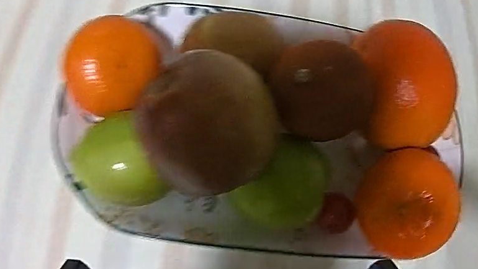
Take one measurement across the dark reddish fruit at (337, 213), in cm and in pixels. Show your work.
Physical size ≈ 2.4 cm
Opposite edges: (330, 233), (344, 195)
Apparent size = sqrt((344 - 330)^2 + (233 - 195)^2) = 40 px
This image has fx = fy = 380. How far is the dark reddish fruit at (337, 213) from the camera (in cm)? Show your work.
Depth = focal length * physical size / apparent size = 380 * 2.4 / 40 = 22.8 cm
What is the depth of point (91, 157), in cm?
19.0
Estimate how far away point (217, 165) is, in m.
0.155
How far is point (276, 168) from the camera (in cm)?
19.1
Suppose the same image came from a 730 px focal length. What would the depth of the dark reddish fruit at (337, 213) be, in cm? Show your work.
Depth = focal length * physical size / apparent size = 730 * 2.4 / 40 = 43.8 cm
